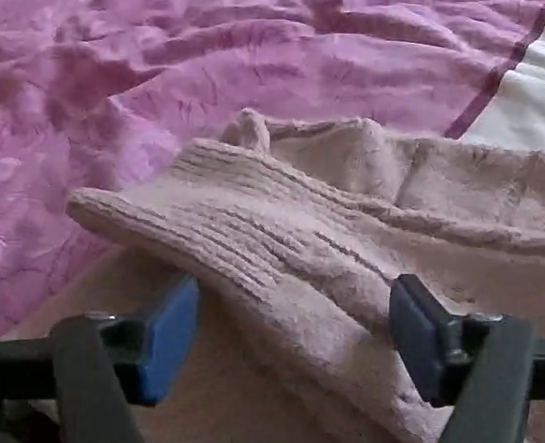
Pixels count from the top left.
<question>What's the camera's distance to the surface at (160, 5)? Roughly is fine.</question>
<answer>Approx. 443 mm.</answer>
<question>What's the camera's distance to the surface at (176, 87)? Roughly is fine.</question>
<answer>Approx. 329 mm.</answer>
<question>What's the camera's distance to the surface at (268, 220)? Roughly is fine.</question>
<answer>Approx. 183 mm.</answer>
<question>What's the camera's distance to the surface at (330, 248)? Roughly is fine.</question>
<answer>Approx. 176 mm.</answer>
<question>What's the camera's distance to the surface at (393, 181)? Roughly is fine.</question>
<answer>Approx. 258 mm.</answer>
<question>What's the camera's distance to the surface at (364, 275)? Roughly is fine.</question>
<answer>Approx. 167 mm.</answer>
<question>Where along the depth axis is the surface at (492, 135), counting from the camera? Roughly is fine.</question>
<answer>Approx. 294 mm.</answer>
